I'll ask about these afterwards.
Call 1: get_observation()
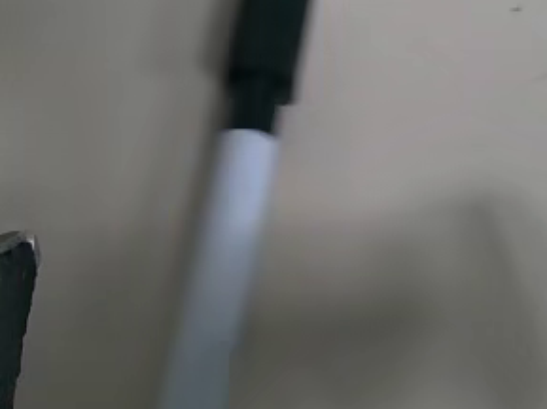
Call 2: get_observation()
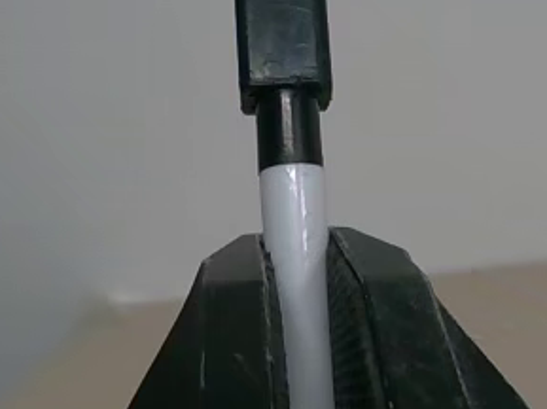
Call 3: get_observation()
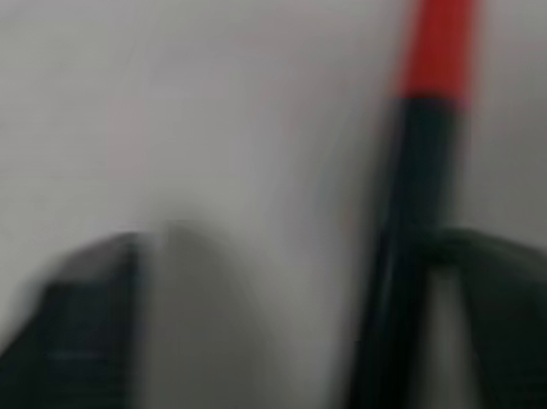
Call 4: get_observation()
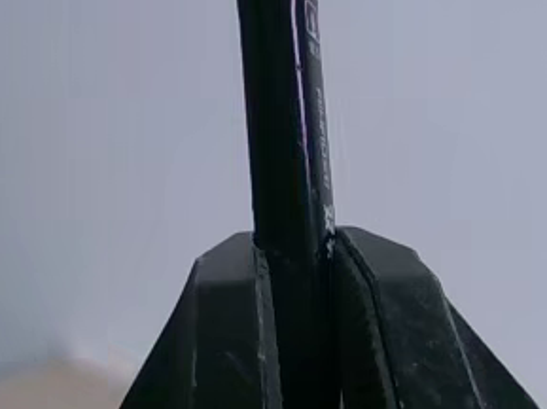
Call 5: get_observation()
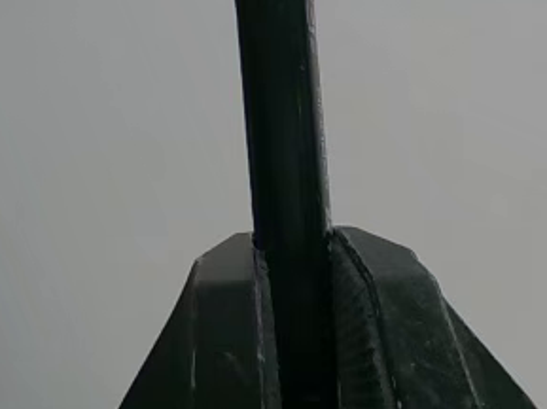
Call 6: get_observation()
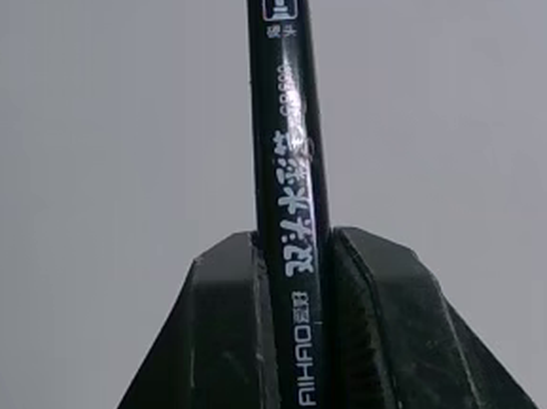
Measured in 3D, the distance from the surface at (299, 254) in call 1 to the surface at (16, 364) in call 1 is five centimetres.
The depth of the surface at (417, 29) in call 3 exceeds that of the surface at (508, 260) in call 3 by three centimetres.
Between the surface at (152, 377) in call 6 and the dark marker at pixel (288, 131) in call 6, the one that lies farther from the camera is the dark marker at pixel (288, 131) in call 6.
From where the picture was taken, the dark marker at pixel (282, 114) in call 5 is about ten centimetres away.
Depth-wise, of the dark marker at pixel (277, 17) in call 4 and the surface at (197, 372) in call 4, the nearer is the surface at (197, 372) in call 4.
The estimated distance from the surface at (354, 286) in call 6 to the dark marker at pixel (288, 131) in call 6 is three centimetres.
